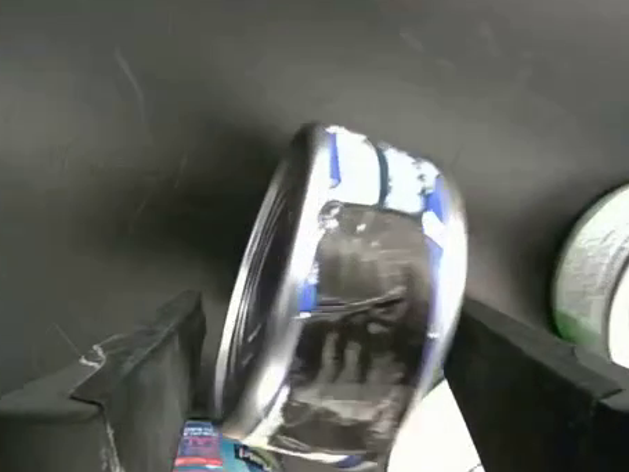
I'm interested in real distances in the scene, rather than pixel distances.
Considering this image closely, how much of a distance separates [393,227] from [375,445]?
0.04 m

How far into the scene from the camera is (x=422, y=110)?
0.16 metres

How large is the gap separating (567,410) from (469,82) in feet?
0.41

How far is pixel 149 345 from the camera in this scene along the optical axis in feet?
0.24

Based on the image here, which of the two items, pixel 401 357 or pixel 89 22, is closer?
pixel 401 357

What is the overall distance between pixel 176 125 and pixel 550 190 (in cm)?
14.0

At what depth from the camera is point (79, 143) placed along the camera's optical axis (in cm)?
14.4

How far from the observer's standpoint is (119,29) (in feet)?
0.46

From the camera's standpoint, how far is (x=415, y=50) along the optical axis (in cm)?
15.7

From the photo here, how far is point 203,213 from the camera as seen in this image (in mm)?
156

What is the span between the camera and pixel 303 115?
0.507 ft

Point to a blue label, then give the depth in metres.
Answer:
[372,227], 0.087 metres

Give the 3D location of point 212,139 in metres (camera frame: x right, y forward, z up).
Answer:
(-0.035, 0.151, 0.033)

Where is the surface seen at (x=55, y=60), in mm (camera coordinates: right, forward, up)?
(-82, 137, 56)

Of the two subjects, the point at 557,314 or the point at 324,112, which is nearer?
the point at 324,112

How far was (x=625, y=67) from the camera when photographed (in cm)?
17.1

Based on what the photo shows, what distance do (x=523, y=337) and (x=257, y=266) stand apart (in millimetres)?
59
